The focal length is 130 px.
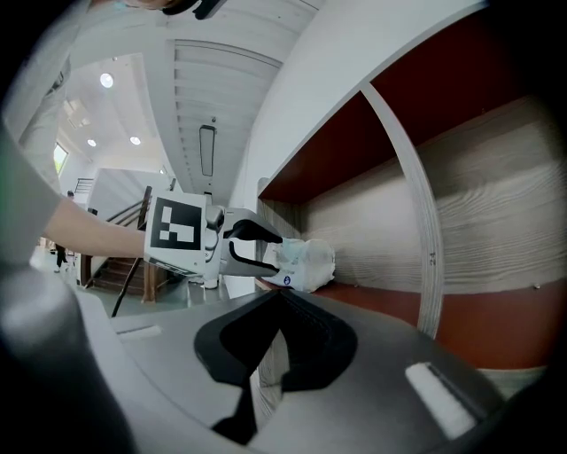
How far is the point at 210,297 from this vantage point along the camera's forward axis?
2.034 metres

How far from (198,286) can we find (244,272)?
3.252 meters

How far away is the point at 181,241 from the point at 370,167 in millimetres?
290

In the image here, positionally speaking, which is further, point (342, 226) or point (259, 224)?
point (342, 226)

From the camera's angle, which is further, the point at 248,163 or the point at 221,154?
the point at 221,154

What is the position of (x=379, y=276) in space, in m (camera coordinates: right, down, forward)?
(0.148, 0.078, 0.174)

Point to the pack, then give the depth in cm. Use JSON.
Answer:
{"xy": [306, 263], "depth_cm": 19.5}

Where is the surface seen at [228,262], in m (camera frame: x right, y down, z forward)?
(-0.075, 0.049, 0.170)

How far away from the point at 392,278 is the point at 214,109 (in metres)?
2.255

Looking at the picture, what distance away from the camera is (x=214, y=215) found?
15.5 centimetres

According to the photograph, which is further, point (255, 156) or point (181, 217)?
point (255, 156)

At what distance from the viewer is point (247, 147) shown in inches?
64.09

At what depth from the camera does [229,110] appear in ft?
4.493

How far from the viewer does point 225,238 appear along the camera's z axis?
187 mm

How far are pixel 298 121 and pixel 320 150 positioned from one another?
1.359ft

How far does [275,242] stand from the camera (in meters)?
0.244

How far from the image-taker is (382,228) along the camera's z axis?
7.12 inches

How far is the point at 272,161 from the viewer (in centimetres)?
66.6
